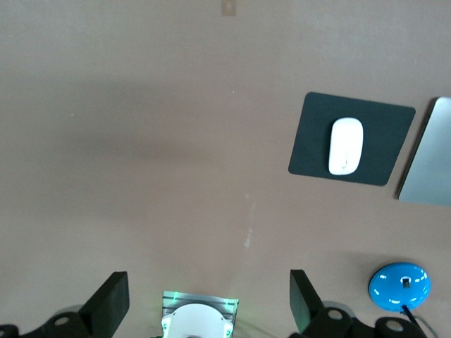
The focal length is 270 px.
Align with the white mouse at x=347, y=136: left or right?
right
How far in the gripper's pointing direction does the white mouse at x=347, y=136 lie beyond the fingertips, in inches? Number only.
13.5
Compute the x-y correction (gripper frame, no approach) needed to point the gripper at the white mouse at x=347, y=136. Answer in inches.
right: 8.9; up: 3.8
